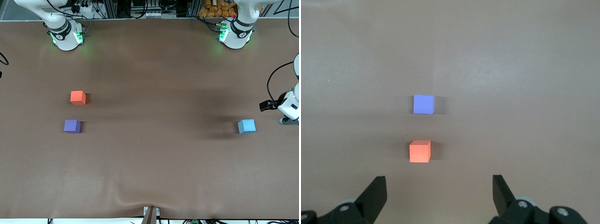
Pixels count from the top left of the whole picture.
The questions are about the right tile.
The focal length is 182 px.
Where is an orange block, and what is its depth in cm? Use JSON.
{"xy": [419, 151], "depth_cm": 60.0}
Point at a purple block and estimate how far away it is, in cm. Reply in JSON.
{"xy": [424, 104], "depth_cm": 57.9}
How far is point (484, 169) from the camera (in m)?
0.665
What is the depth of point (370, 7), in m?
0.603
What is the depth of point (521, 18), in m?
0.597
